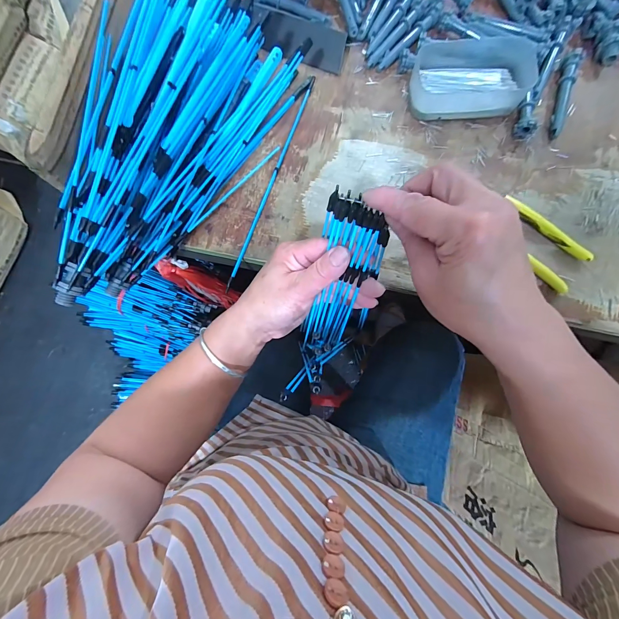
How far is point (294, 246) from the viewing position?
0.836ft

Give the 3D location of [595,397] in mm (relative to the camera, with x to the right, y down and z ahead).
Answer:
(179, 55, 194)

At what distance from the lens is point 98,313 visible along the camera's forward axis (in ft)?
2.587

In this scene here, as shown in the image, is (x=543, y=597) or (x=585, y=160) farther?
(x=585, y=160)

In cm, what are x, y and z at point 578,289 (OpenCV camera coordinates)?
(27.6, -2.0, 31.8)

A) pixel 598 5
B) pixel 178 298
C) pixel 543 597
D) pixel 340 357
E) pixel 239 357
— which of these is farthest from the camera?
pixel 340 357

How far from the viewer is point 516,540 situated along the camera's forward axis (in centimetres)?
48.2

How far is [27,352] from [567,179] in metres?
1.648

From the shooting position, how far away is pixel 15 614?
12.7 cm

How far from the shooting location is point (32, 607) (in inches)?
5.15

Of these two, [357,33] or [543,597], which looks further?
[357,33]

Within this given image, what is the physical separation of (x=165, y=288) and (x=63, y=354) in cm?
83.8

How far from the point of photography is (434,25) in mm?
362

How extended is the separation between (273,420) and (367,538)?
0.876 ft

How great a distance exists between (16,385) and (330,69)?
59.68 inches

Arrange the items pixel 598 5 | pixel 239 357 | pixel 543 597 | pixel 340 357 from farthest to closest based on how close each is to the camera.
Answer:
pixel 340 357 > pixel 598 5 > pixel 239 357 > pixel 543 597

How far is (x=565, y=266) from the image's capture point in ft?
1.065

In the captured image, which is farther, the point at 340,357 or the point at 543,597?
the point at 340,357

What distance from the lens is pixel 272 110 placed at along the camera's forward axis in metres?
0.351

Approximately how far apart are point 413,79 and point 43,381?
151.7 centimetres

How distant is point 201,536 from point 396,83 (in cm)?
46.0

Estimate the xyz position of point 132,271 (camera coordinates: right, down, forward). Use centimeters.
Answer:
(-17.5, -3.7, 30.6)

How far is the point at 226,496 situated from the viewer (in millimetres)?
191
